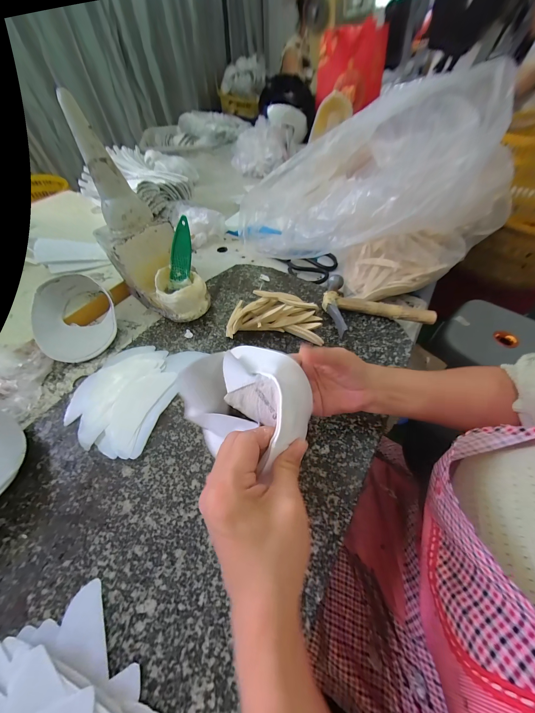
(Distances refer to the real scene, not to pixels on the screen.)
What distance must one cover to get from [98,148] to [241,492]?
455mm

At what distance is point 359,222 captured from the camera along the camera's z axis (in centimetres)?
39.8

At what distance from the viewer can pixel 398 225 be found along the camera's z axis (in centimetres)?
38.3

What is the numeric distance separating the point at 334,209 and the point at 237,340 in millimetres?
287

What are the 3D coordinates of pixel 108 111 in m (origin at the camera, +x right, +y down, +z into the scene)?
(-1.094, -1.683, 1.638)

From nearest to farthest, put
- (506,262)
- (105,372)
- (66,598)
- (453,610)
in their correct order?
(453,610)
(66,598)
(105,372)
(506,262)

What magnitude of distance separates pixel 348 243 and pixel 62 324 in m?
0.513

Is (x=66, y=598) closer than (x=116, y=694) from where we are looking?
No

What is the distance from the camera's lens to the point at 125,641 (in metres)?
0.200

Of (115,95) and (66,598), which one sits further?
(115,95)

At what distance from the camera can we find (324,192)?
1.963ft

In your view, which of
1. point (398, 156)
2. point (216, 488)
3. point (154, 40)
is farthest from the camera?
point (154, 40)

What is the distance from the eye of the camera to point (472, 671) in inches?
5.58

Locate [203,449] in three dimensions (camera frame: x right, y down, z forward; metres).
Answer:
(-0.077, 0.112, 0.287)

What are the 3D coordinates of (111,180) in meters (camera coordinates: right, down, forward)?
(-0.222, -0.251, 0.340)

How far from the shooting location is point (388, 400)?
0.831ft

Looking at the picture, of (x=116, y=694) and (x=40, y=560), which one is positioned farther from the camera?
(x=40, y=560)

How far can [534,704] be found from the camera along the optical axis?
4.51 inches

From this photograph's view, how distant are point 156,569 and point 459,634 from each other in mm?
243

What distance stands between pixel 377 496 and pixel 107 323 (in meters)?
0.507

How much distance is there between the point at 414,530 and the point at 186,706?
274 millimetres

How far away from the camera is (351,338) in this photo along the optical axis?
38.6cm

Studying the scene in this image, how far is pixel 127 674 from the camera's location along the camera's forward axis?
18.8 cm
